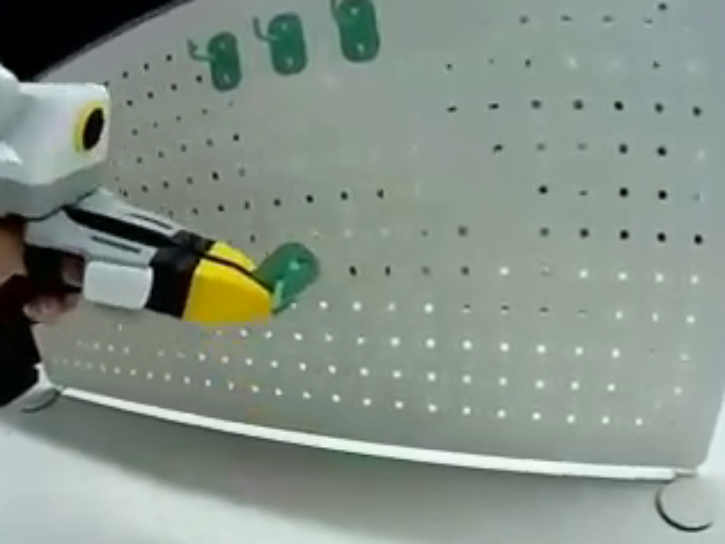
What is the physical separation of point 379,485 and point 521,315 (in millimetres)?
161

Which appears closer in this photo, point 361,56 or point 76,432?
point 361,56

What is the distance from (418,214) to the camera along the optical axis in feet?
1.017

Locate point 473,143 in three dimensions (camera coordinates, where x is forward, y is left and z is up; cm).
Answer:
(28.5, -6.9, 7.9)

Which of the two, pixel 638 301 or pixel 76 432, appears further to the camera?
pixel 76 432

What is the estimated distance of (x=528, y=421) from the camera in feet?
1.056

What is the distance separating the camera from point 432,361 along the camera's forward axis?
336 mm

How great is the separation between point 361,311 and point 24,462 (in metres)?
0.373

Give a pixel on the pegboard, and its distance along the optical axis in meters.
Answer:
(544, 207), 0.281 meters

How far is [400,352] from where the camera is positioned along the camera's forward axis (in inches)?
13.47

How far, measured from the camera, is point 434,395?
0.342 meters

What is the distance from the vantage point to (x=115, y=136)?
1.233ft

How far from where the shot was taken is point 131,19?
325.2 centimetres

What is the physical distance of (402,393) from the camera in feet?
1.150

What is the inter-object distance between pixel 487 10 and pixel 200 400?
0.401m

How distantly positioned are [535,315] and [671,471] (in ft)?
0.560

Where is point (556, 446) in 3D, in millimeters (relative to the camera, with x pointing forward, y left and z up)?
(319, -145, -121)

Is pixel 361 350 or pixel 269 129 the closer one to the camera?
pixel 269 129
